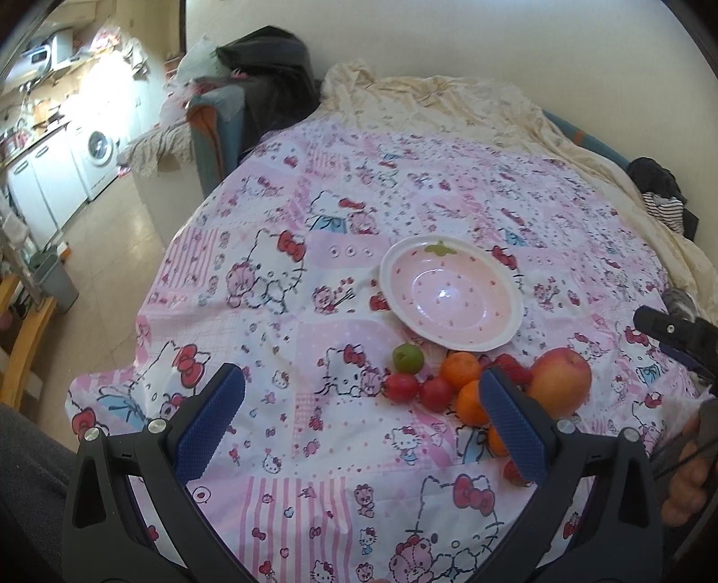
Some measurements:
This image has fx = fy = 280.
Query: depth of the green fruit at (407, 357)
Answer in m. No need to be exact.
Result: ~0.26 m.
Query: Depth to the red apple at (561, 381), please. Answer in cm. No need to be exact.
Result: ~21 cm.
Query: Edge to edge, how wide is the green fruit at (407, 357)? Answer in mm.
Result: ~32 mm.
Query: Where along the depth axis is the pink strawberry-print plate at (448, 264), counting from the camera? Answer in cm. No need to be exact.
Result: ~40 cm.
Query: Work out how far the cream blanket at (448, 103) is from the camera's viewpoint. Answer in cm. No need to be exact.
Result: ~114 cm.
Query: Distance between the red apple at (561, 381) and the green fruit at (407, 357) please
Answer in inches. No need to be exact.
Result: ~6 in.
